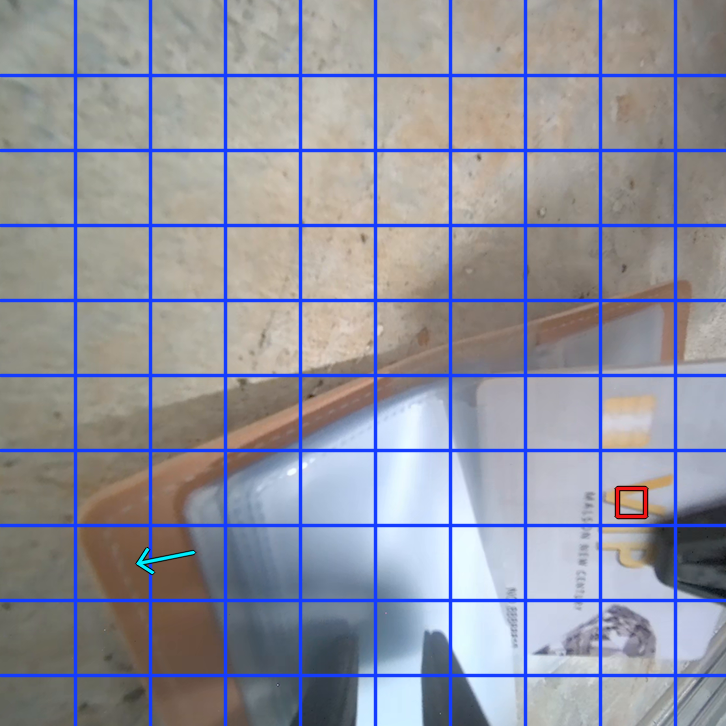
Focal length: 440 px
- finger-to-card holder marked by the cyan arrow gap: 2 in.
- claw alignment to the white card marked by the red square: 2 in right, then 1 in up.
